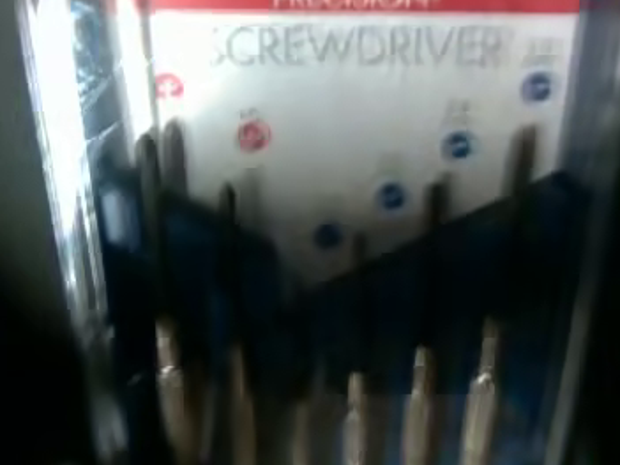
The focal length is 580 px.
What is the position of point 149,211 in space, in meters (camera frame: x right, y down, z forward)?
(-0.024, -0.003, 0.090)

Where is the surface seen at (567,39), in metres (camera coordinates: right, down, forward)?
(0.037, -0.027, 0.078)

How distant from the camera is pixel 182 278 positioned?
3.65 inches

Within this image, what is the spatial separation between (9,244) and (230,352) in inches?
1.58

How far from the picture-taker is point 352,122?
3.32 inches

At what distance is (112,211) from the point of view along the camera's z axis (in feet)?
0.294

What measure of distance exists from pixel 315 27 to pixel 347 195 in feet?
0.083

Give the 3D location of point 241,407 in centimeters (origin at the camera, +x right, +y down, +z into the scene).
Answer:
(-1.1, 3.0, 10.0)

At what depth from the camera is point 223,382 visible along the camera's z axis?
0.320ft

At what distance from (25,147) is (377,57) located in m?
0.056

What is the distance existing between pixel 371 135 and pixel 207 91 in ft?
0.082

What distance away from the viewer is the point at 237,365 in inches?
3.84

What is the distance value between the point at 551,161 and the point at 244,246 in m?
0.049

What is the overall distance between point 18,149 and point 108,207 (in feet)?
0.056

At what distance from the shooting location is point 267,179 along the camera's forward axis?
0.289 feet

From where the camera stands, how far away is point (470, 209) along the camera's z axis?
88 millimetres

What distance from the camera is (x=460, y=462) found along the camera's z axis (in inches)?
3.88

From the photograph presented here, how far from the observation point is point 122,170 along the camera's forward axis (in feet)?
0.288
